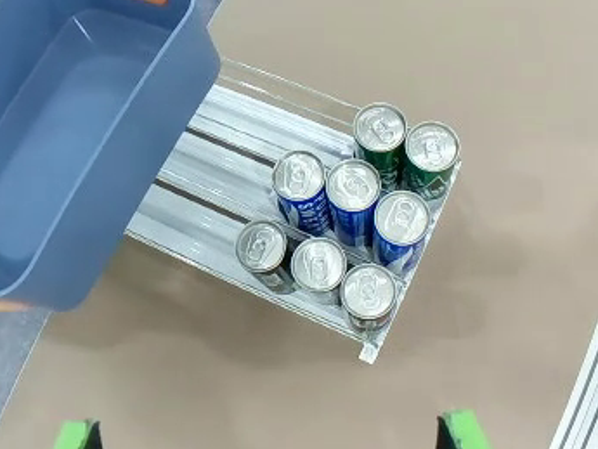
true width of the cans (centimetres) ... 4.1
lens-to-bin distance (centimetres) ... 58.3
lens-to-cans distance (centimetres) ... 59.4
